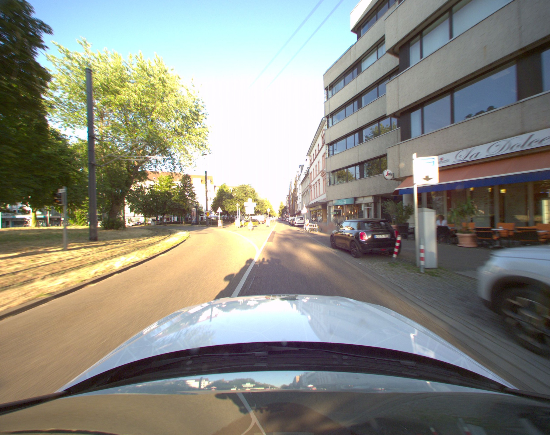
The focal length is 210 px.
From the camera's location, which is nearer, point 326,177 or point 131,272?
point 131,272

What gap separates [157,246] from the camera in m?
12.1

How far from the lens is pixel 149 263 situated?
778 centimetres

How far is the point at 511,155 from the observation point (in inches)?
314

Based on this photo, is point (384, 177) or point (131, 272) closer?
point (131, 272)

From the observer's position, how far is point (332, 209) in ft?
94.9

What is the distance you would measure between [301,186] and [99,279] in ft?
195

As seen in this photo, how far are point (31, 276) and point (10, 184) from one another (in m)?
9.47

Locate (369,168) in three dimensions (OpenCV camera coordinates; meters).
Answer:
(10.54, -5.48, 23.90)

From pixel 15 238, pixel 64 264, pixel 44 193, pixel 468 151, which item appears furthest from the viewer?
pixel 44 193

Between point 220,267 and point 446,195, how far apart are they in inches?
472

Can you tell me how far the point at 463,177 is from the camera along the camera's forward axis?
8.71 meters

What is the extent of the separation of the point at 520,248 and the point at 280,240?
1204cm

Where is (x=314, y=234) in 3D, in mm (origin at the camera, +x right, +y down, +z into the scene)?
(3279, 1649, 18979)

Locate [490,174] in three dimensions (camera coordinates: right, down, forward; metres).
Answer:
(8.15, -1.60, 7.92)

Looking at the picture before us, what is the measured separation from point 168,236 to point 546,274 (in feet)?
74.4

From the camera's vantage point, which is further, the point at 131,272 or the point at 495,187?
the point at 495,187

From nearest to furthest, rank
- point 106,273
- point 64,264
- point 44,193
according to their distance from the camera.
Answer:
point 106,273, point 64,264, point 44,193

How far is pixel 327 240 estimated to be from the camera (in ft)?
44.8

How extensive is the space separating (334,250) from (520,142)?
7949 millimetres

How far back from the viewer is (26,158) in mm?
11216

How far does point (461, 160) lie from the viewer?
9.25 m

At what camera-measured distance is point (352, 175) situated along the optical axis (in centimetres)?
2855
